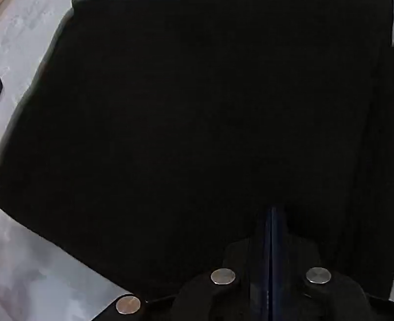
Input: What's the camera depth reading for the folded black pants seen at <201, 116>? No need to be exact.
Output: The depth is 17 cm.
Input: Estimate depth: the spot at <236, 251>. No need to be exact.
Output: Its depth is about 10 cm.
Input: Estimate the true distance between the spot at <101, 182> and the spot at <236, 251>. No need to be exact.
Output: Approximately 12 cm.
